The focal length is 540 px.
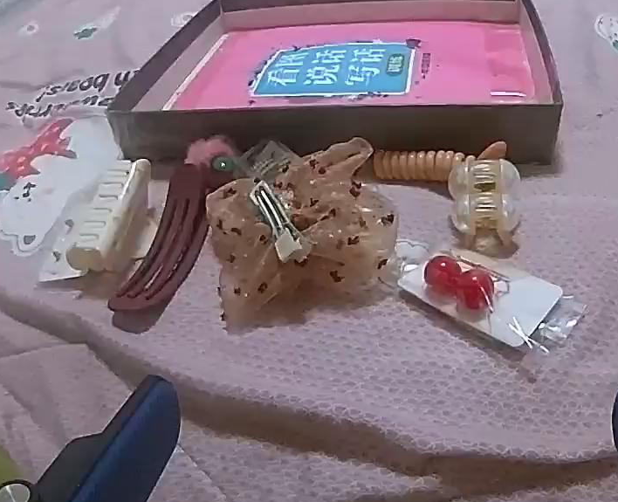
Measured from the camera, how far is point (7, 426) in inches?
9.78

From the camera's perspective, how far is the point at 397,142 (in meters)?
0.314

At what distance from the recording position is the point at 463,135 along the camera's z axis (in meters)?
0.301

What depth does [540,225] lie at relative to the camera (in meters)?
0.264

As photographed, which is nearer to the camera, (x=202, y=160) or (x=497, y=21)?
(x=202, y=160)

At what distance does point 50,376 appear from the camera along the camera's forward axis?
259mm

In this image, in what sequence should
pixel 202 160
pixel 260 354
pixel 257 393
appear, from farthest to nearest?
pixel 202 160
pixel 260 354
pixel 257 393

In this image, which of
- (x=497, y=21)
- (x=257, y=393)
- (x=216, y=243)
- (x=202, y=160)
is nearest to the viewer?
(x=257, y=393)

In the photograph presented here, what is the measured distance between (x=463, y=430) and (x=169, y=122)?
26.4 cm

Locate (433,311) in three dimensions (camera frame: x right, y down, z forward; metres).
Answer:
(0.057, 0.028, 0.241)

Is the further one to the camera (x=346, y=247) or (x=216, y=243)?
(x=216, y=243)

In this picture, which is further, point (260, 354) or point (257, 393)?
point (260, 354)

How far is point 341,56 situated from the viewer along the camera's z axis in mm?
425

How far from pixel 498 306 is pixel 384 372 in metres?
0.058

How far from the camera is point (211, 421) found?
224mm

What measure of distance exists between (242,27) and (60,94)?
0.651 ft

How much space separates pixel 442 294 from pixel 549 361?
0.057 meters

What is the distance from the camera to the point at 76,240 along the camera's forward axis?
10.95 inches

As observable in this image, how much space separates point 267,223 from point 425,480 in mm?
136

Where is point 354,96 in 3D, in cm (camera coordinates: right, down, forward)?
(3.2, -11.3, 38.1)

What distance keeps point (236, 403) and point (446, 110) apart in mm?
195

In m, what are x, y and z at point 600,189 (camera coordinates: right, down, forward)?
(0.166, -0.035, 0.273)

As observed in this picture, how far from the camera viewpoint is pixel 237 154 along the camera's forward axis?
336 millimetres
